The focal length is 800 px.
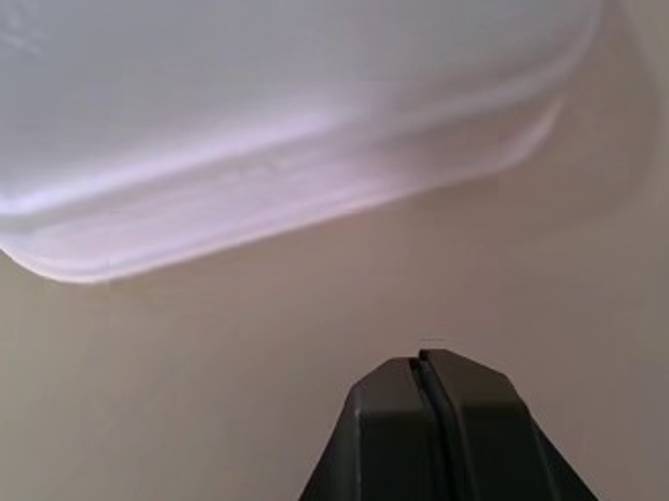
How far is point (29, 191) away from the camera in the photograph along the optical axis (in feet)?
0.323

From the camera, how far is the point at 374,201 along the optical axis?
121mm

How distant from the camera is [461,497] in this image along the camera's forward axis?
0.063 metres

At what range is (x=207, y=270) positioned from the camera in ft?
0.395

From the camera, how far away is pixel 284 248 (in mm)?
121

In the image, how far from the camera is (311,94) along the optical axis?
3.86 inches

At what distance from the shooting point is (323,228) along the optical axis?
0.397ft

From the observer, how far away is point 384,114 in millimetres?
99

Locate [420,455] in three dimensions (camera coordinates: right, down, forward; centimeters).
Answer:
(0.7, 1.7, 6.7)

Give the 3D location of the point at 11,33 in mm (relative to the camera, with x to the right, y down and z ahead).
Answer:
(-41, -27, 104)

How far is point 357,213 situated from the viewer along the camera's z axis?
12.1 centimetres
